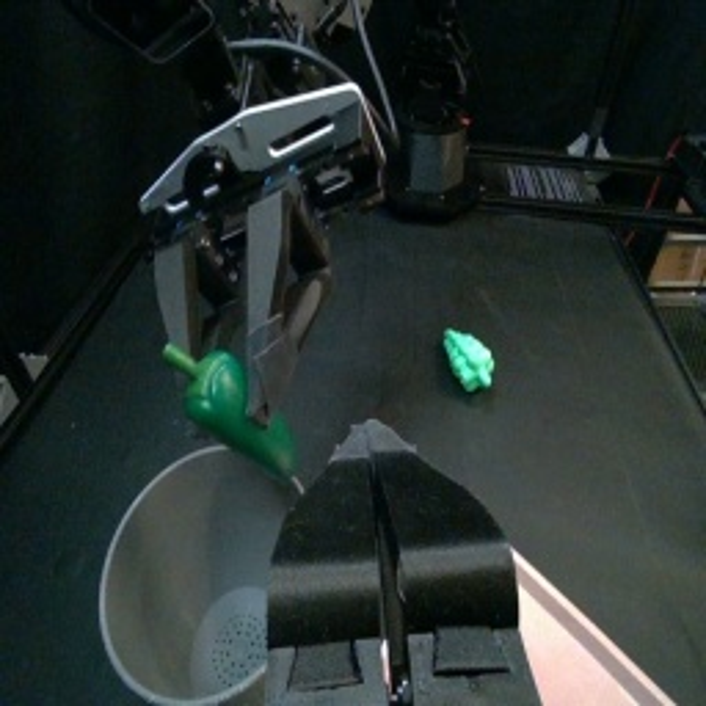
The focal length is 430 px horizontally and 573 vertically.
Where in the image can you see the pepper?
(227, 404)

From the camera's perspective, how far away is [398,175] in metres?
0.859
